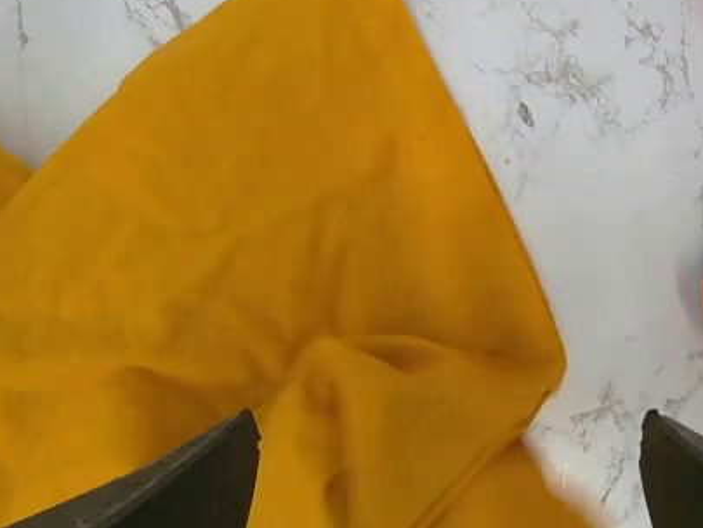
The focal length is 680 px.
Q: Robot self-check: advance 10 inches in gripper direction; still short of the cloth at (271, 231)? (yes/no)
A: No.
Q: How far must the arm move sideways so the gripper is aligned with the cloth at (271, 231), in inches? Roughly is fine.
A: 3 inches left.
